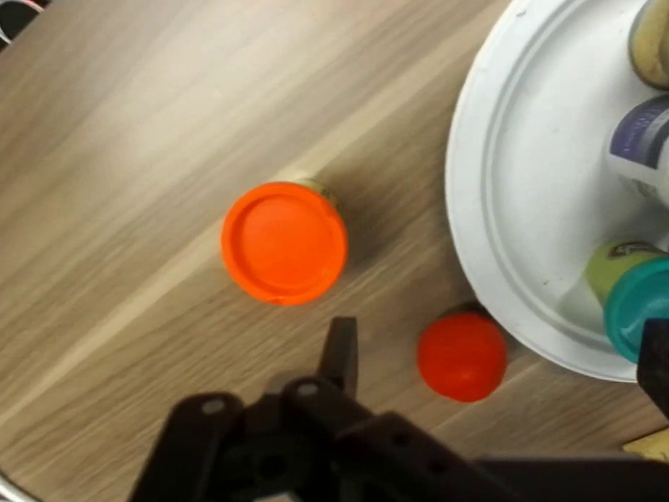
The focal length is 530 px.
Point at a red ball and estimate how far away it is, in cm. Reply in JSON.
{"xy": [461, 357], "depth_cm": 24.4}
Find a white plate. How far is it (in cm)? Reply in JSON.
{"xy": [543, 180], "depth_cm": 25.7}
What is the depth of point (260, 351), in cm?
29.0
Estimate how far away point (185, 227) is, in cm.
26.8
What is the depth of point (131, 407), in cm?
30.1
